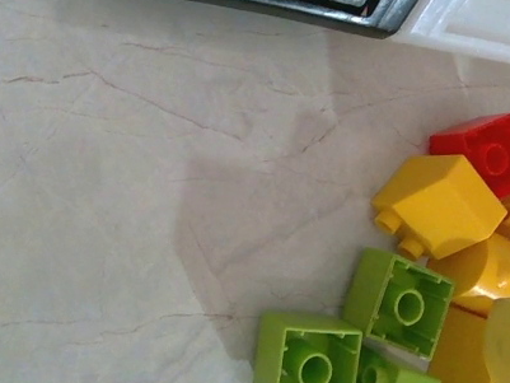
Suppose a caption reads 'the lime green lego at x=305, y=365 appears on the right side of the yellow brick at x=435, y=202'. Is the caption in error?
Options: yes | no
yes
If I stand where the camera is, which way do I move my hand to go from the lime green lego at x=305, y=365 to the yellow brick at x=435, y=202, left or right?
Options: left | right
right
